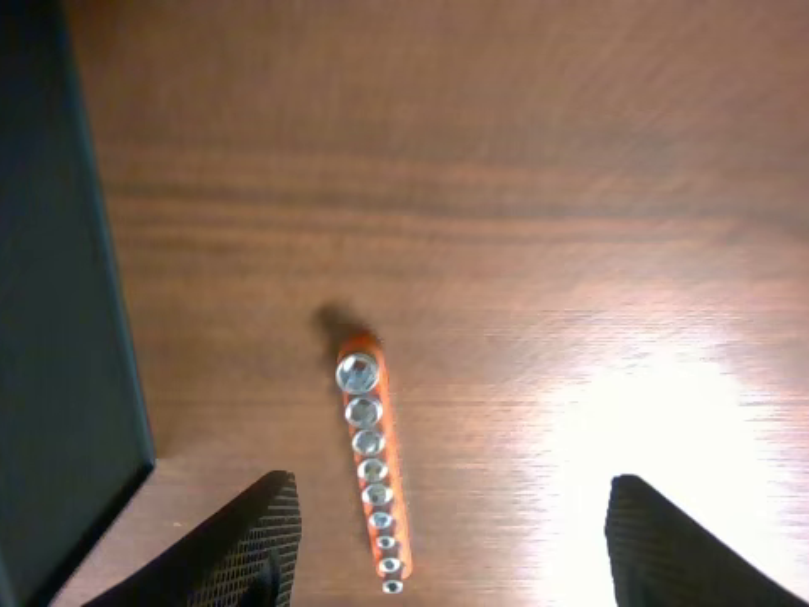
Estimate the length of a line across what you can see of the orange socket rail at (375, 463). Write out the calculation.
Real size ~ 1.8 cm
Edge pixels: (356, 466), (398, 460)
Size in pixels = sqrt((398 - 356)**2 + (466 - 460)**2) = 42 px
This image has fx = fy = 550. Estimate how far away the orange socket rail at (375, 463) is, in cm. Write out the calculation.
Distance = focal length * real size / size in pixels = 550 * 1.8 / 42 = 23.6 cm
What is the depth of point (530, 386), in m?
0.236
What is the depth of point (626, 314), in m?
0.227
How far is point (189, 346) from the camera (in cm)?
22.3
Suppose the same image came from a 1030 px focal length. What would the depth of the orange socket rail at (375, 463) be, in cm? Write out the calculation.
Distance = focal length * real size / size in pixels = 1030 * 1.8 / 42 = 44.1 cm
